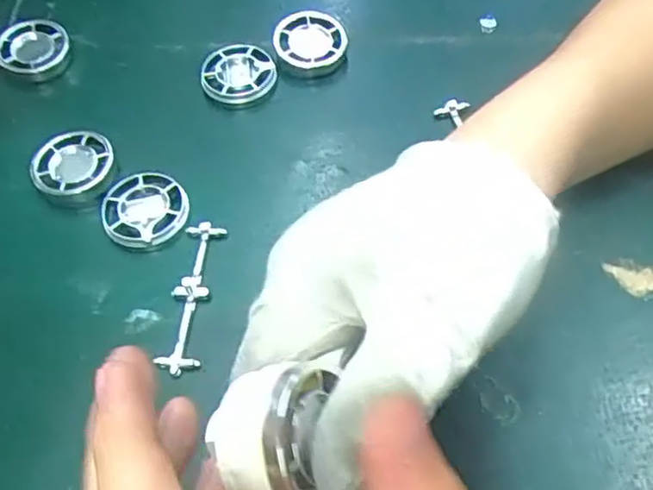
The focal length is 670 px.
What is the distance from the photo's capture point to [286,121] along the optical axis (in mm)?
343

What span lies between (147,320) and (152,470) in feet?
0.505

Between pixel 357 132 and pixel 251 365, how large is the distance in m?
0.185

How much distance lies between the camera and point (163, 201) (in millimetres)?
310

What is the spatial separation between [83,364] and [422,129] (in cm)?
19.8

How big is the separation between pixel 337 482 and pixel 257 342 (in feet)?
0.151

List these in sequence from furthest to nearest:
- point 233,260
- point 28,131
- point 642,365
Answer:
point 28,131 > point 233,260 > point 642,365

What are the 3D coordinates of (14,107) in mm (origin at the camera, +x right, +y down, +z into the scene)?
(-168, -74, 359)

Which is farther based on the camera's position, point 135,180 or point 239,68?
point 239,68

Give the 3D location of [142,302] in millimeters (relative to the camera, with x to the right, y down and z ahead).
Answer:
(-80, 25, 291)

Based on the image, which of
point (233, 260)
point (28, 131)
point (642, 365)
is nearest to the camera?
point (642, 365)

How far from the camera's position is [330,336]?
190 millimetres

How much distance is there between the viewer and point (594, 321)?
0.903ft

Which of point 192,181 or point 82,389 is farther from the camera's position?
point 192,181

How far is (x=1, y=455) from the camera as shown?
265 millimetres

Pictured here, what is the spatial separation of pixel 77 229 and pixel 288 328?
0.169 metres

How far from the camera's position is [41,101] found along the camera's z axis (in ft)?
1.198

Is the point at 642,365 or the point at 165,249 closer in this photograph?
the point at 642,365

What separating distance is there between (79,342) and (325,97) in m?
0.173

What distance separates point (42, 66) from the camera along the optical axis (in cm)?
37.3

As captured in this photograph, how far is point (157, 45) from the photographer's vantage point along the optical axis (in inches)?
15.14

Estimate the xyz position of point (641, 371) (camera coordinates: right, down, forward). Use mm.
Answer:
(124, 50, 263)

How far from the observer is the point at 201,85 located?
361 millimetres
